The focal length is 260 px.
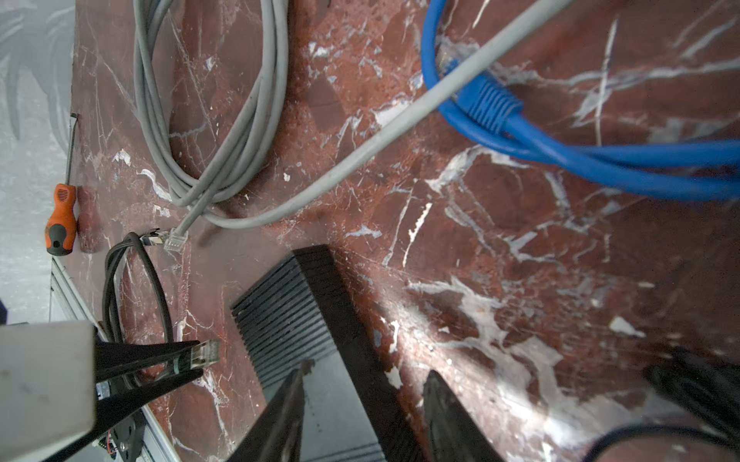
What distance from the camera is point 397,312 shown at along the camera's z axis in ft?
0.44

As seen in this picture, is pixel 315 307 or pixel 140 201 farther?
pixel 140 201

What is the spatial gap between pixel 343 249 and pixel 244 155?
0.286ft

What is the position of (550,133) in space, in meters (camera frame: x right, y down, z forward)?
(0.071, -0.035, 0.097)

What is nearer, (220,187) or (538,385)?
(538,385)

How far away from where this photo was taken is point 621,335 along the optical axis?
9.0 centimetres

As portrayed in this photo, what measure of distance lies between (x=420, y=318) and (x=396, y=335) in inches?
0.63

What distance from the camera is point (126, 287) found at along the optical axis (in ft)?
1.03

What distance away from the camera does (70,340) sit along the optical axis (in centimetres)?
7.5

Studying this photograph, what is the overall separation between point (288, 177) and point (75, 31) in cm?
48.1

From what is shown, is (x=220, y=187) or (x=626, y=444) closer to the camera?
(x=626, y=444)

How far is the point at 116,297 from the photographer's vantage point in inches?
13.06

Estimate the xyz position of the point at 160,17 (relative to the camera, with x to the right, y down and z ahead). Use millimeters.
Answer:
(-175, -178, 228)

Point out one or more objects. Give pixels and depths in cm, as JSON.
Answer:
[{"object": "orange-handled screwdriver", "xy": [62, 223], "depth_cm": 38.4}]

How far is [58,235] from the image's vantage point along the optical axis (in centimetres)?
38.3

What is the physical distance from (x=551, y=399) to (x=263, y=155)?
18.9 centimetres

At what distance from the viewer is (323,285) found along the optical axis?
0.14 meters

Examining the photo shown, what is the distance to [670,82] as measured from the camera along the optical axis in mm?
82
